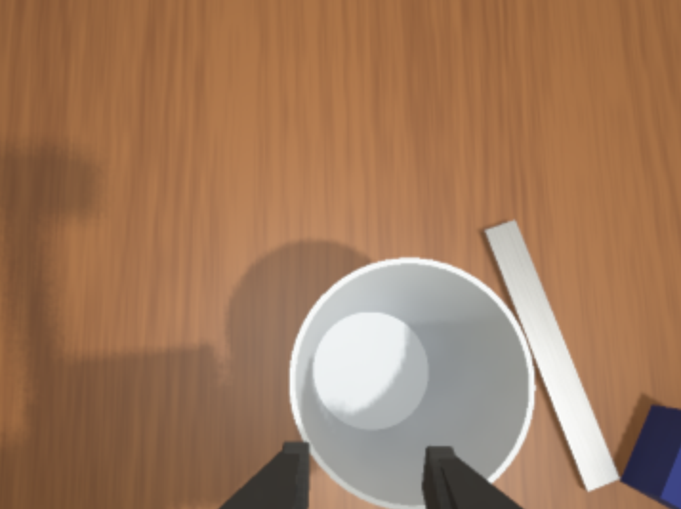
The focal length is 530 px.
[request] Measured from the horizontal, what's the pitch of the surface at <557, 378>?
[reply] 0°
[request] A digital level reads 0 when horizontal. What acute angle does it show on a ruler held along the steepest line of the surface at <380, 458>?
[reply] 82°
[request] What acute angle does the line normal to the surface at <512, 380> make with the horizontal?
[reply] 7°
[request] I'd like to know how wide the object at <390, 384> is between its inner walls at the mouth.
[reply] 0.072 metres
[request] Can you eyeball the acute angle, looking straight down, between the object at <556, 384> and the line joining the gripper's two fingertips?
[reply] 70°
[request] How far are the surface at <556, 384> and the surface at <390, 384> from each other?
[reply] 0.075 metres
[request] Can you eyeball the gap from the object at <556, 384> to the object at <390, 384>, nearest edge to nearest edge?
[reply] 0.044 metres
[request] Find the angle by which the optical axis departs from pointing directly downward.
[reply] 12°
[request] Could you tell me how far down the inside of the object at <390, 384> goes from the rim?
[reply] 0.074 metres
